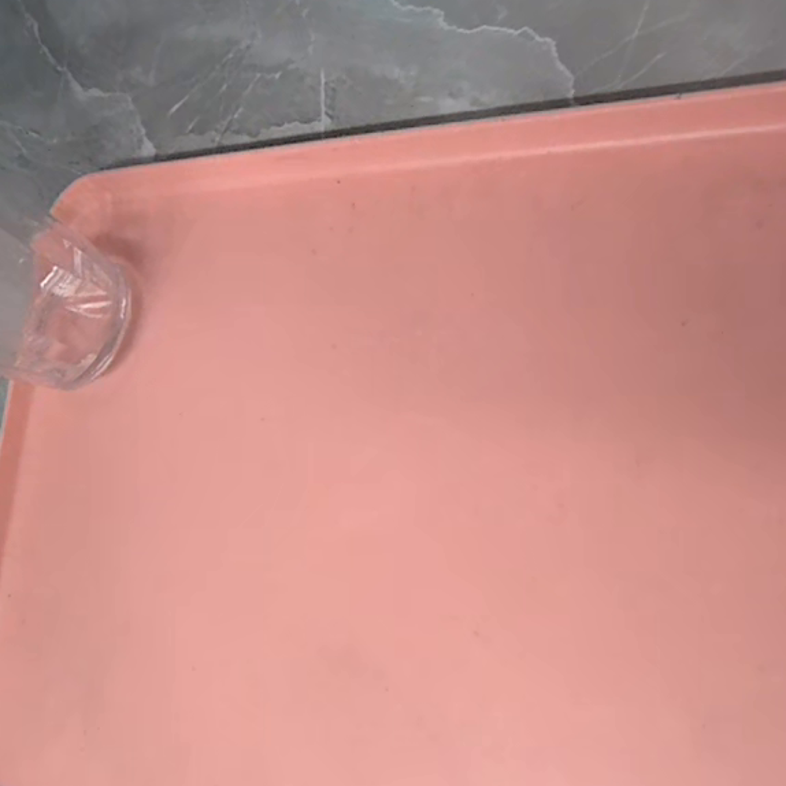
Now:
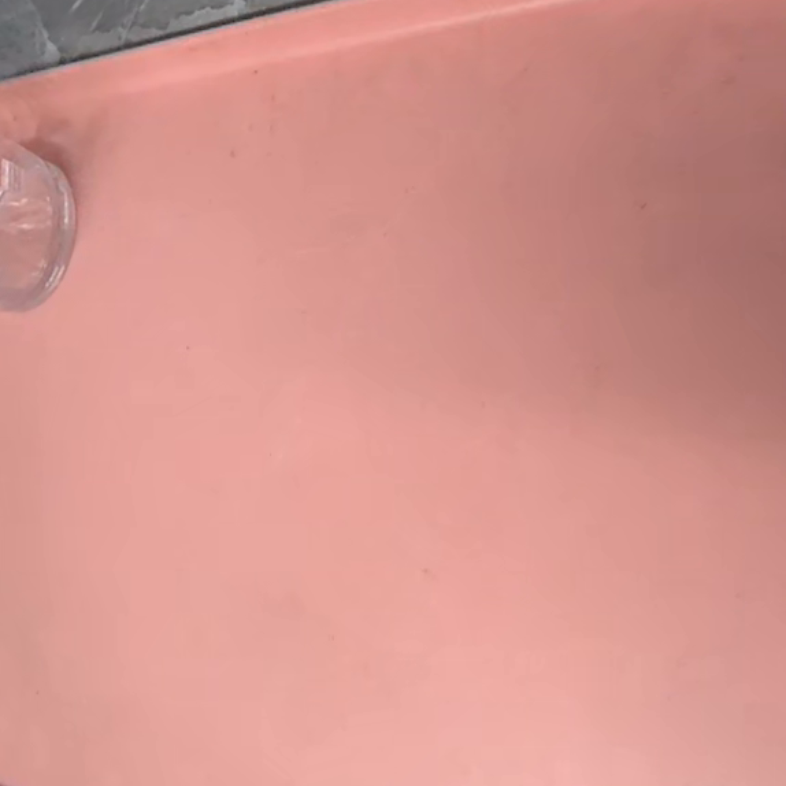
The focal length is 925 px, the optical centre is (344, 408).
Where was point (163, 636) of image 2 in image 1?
[224, 680]
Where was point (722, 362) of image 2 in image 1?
[748, 463]
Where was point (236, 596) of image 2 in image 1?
[296, 647]
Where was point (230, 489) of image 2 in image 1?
[296, 549]
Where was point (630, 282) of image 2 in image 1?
[669, 389]
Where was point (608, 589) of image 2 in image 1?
[642, 657]
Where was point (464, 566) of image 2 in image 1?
[512, 630]
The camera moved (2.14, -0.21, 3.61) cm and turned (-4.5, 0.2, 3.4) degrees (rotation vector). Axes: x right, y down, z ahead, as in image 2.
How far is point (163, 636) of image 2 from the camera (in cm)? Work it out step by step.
Same point in image 1: (224, 680)
Lens distortion: small, but non-square pixels can throw off triangulation
Depth ≈ 32.0 cm
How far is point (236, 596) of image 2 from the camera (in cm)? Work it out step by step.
Same point in image 1: (296, 647)
Lens distortion: small, but non-square pixels can throw off triangulation
Depth ≈ 30.4 cm
